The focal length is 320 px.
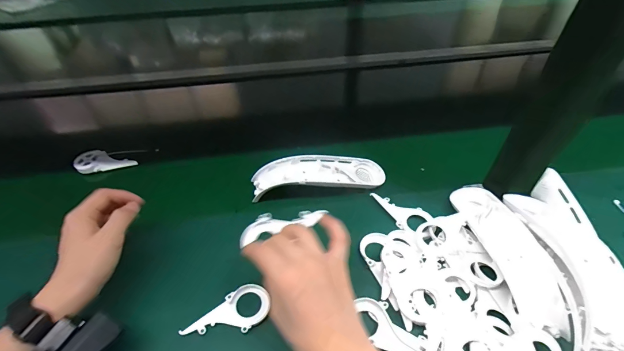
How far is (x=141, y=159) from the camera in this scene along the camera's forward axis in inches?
21.54

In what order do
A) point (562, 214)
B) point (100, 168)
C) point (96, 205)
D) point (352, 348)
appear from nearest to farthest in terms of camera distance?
point (352, 348), point (96, 205), point (562, 214), point (100, 168)

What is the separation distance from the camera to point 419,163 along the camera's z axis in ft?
1.787

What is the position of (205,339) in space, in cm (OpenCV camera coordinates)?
(-11.1, 17.2, 33.7)

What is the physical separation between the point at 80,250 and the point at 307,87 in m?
0.990

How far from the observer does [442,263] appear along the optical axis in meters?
0.371

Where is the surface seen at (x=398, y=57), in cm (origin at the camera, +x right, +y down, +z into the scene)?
(21.2, -29.1, 79.0)

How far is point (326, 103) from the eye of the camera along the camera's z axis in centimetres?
127.2

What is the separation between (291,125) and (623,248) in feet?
3.240

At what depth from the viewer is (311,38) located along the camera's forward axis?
63.67 inches

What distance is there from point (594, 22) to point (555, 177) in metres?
0.191

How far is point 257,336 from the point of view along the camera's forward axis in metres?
0.332

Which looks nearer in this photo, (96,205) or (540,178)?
(96,205)

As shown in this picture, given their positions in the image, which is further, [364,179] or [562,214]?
[364,179]

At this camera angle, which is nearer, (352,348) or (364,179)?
(352,348)

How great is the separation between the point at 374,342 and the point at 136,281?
10.88 inches

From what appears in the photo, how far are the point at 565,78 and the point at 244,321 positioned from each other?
42.5 cm

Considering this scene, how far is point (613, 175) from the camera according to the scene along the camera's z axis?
49.7cm

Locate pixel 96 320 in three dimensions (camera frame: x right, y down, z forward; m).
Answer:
(-0.199, 0.135, 0.298)

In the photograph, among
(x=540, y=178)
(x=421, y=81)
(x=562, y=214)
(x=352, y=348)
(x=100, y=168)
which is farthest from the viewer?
(x=421, y=81)

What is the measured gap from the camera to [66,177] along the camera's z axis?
0.681 meters

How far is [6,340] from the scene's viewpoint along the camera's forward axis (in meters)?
0.272

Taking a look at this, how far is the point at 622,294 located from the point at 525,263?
7.8 centimetres
